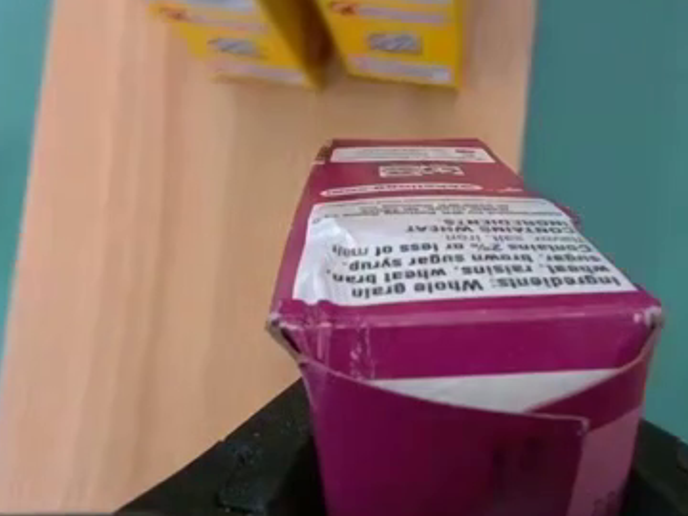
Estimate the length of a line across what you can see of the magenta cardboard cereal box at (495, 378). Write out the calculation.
Real size: about 3.5 cm
Edge pixels: (302, 378), (646, 378)
Size in the image = 646 - 302 = 344 px
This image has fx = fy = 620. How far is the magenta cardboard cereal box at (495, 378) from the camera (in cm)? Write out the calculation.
Distance = focal length * real size / size in the image = 620 * 3.5 / 344 = 6.3 cm
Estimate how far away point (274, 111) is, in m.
0.250
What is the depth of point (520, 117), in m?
0.239
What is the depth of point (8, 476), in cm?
25.0
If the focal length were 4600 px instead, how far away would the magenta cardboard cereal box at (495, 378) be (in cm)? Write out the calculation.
Distance = focal length * real size / size in the image = 4600 * 3.5 / 344 = 46.8 cm
